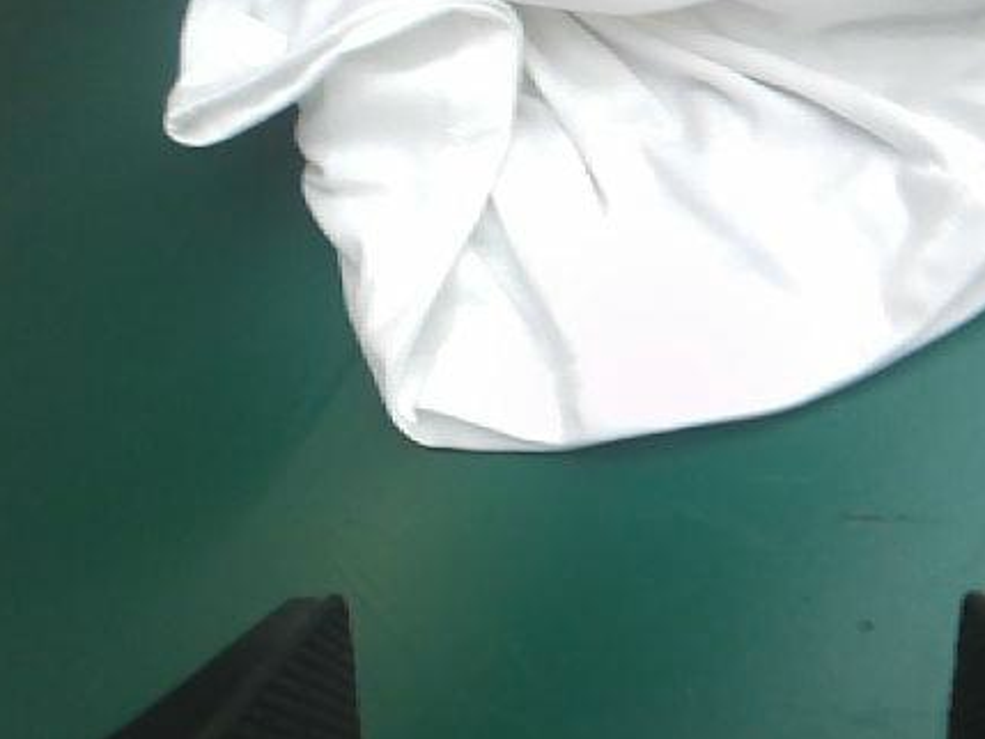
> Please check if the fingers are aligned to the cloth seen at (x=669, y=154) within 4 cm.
yes
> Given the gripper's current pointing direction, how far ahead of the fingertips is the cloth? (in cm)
approximately 21.2 cm
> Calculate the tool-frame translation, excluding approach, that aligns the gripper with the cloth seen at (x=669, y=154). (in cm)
0.8 cm right / 2.0 cm up
